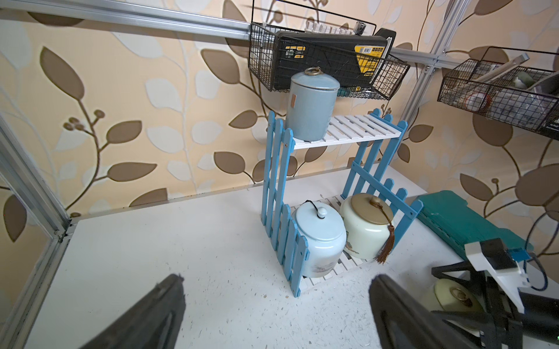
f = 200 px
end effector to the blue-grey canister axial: 25 centimetres
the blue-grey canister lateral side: right
